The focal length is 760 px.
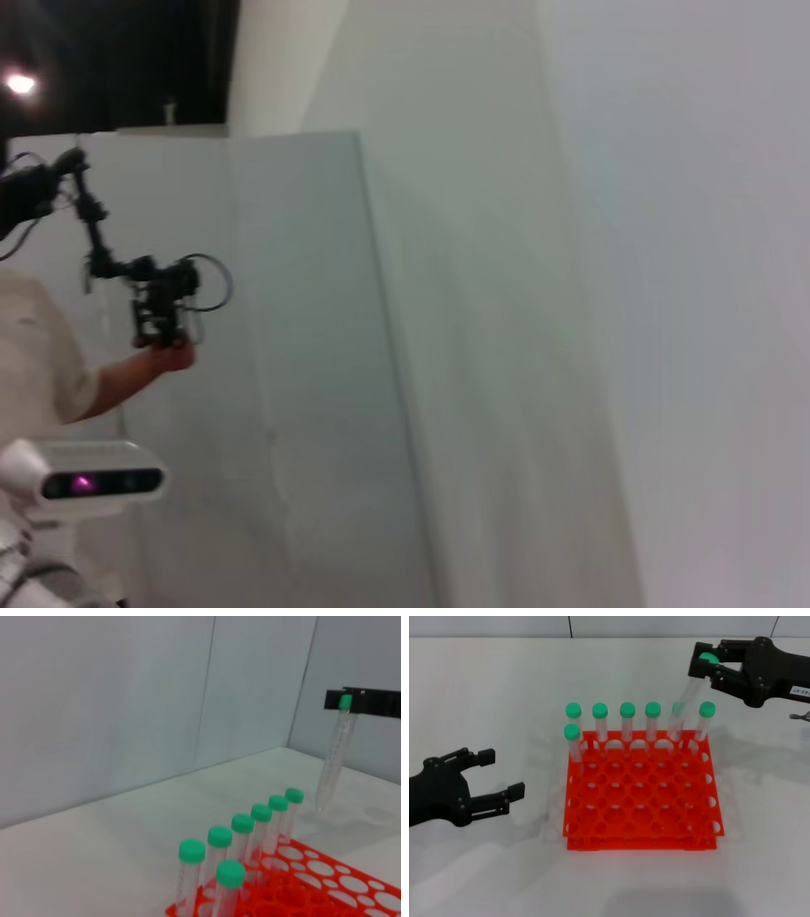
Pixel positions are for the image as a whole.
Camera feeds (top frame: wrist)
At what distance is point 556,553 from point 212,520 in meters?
0.96

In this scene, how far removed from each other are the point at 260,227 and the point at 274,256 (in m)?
0.09

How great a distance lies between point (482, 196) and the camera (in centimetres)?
143.5

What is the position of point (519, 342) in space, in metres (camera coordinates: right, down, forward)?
(0.192, 0.066, 1.385)

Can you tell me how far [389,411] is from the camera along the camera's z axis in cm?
206.9

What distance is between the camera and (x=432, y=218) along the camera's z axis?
1.69 meters

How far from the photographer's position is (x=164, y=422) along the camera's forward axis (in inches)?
77.36

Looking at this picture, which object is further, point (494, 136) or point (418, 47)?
point (418, 47)

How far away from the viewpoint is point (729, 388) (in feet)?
2.18

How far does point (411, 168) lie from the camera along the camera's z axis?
178.1 centimetres

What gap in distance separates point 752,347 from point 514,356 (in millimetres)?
786

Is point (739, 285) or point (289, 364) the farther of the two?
point (289, 364)

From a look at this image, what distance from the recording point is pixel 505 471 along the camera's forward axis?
1.53m

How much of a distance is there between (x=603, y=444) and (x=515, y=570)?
50.2cm

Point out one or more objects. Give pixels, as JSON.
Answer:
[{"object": "person", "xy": [52, 368]}]

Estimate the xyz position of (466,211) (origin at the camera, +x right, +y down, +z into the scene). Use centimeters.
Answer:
(10.5, -18.6, 151.6)

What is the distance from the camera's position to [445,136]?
5.105 ft
